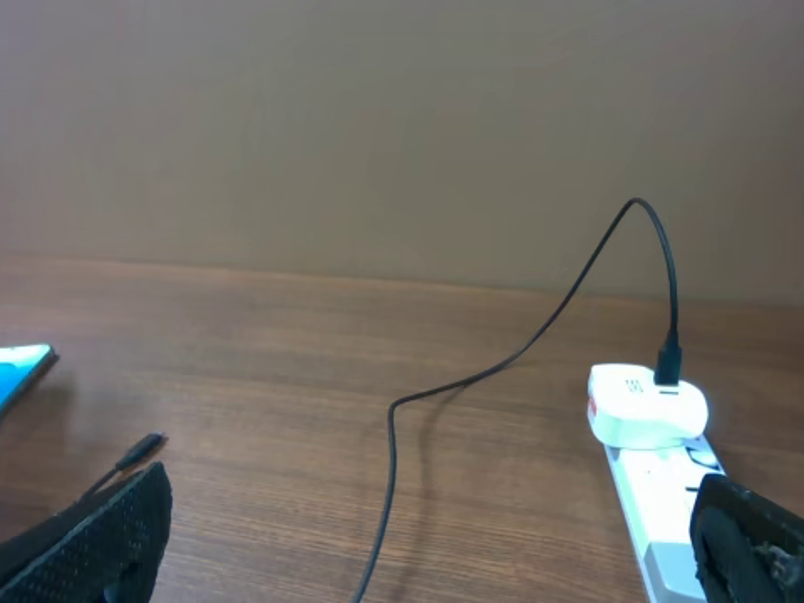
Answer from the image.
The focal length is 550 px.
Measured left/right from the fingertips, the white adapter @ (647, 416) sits 5 inches right.
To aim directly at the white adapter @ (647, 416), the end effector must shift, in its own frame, down.
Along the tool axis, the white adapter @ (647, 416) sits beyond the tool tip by 8 inches.
